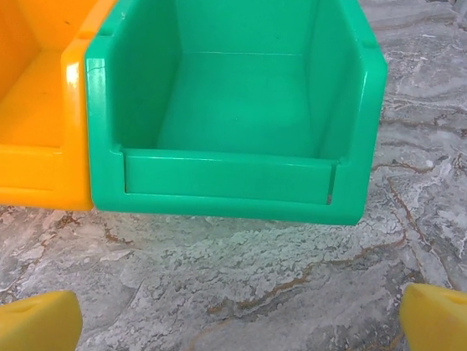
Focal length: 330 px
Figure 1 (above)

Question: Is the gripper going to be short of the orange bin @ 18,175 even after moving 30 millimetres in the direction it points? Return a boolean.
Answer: True

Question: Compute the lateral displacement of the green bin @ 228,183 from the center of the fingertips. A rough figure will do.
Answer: Left by 4 millimetres.

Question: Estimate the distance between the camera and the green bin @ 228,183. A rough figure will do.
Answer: 143 millimetres.

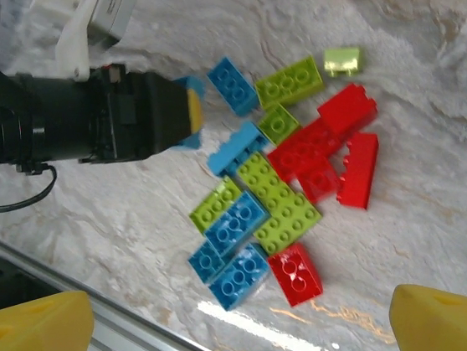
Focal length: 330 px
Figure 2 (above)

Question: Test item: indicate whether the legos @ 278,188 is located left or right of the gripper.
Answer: Right.

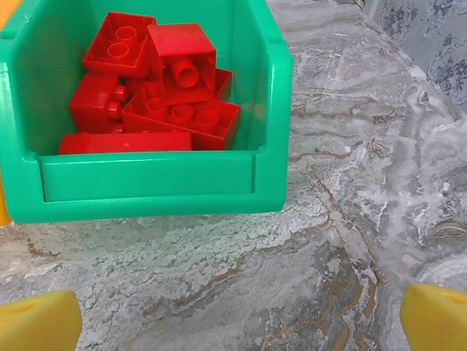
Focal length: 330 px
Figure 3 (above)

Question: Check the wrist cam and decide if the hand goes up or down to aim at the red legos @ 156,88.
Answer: Up.

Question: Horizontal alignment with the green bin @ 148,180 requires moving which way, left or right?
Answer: Left.

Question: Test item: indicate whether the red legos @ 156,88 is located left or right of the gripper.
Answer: Left.

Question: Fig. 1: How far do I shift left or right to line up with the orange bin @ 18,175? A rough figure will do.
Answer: Left by 100 millimetres.

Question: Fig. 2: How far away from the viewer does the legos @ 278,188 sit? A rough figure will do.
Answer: 323 millimetres.

